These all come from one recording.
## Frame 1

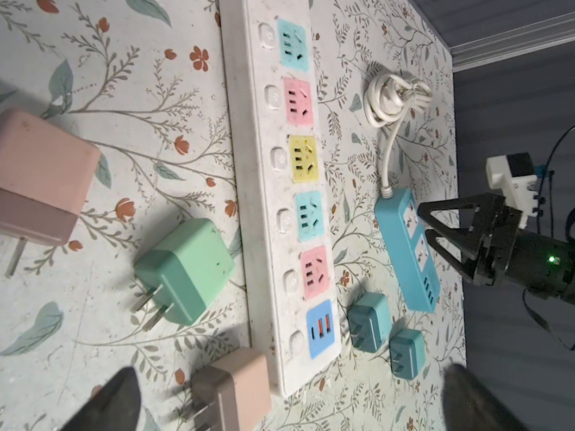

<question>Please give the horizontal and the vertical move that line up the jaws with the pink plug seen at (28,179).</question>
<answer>left by 10.6 centimeters, up by 2.0 centimeters</answer>
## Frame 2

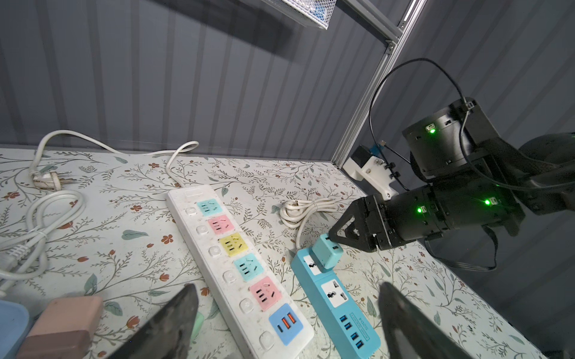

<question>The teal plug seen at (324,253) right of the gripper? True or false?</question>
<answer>true</answer>
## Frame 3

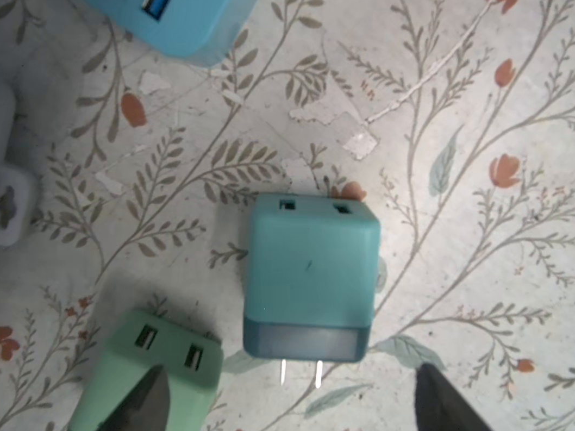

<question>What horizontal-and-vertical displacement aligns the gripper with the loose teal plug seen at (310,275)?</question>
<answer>right by 0.7 centimeters, up by 1.3 centimeters</answer>
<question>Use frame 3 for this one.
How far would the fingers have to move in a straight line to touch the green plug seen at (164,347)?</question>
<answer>5.5 centimeters</answer>
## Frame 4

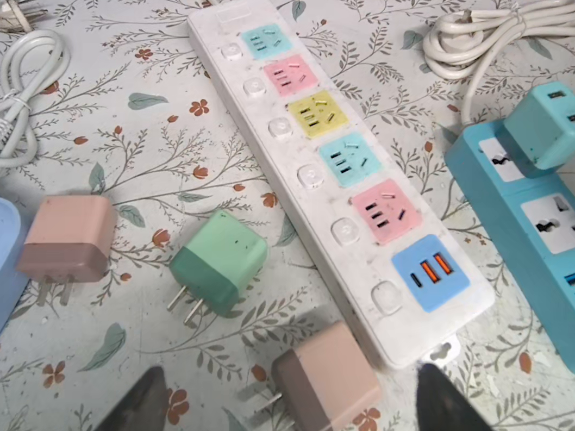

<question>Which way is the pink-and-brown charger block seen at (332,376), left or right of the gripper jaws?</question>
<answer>right</answer>
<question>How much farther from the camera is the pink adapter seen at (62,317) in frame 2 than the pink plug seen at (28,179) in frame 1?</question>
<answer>3.7 centimeters</answer>
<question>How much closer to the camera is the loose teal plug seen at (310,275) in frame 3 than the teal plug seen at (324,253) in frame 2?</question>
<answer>20.8 centimeters</answer>
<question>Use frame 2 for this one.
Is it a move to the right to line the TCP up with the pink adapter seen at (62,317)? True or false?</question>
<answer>false</answer>
